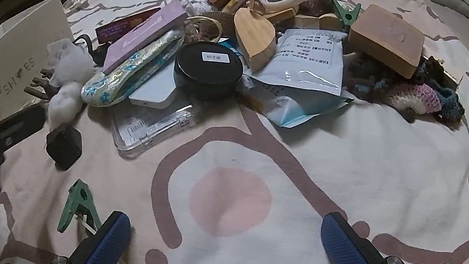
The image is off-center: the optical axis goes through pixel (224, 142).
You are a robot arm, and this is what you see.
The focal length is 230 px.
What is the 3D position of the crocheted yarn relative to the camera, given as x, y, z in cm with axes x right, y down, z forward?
(14.9, -4.0, 12.9)

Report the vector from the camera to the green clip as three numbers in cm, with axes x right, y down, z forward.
(-8.6, 3.3, 10.8)

